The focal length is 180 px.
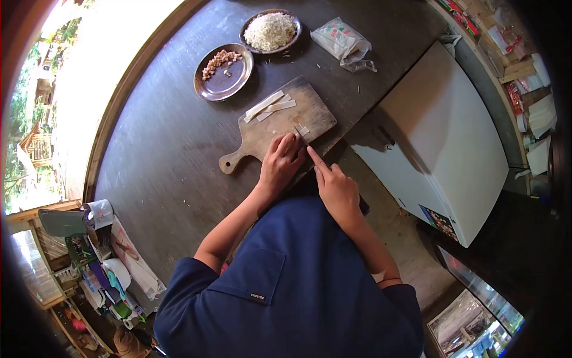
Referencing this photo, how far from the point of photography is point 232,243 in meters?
0.415

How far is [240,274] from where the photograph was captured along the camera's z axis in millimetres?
231

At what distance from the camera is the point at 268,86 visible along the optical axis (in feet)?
1.524

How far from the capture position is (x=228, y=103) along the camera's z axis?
481mm

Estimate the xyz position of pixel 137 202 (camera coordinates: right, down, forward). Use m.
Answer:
(-0.620, 0.126, 0.580)

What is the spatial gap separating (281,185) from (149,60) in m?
0.750

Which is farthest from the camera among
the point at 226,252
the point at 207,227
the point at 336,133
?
the point at 207,227

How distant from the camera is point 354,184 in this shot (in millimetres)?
377

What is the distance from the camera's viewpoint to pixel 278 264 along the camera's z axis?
254mm

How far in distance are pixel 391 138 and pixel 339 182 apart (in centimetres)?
40.8

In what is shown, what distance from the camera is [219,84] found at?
47.1cm

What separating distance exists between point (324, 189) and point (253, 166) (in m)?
0.199

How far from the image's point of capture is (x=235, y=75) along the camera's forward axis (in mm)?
462

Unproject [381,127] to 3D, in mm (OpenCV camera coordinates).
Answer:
(369, -171, 611)

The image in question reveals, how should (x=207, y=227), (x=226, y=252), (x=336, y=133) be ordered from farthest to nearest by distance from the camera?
(x=207, y=227)
(x=336, y=133)
(x=226, y=252)

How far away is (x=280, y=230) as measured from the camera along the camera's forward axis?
1.144 ft

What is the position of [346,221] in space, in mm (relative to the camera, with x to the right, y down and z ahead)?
(128, 100, 350)

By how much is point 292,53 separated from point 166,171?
1.825ft

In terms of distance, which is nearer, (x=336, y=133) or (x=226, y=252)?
(x=226, y=252)

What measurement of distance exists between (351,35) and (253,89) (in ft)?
1.078

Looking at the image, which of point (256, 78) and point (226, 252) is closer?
point (226, 252)

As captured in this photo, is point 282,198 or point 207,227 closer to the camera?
point 282,198

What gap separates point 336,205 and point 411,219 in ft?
4.750
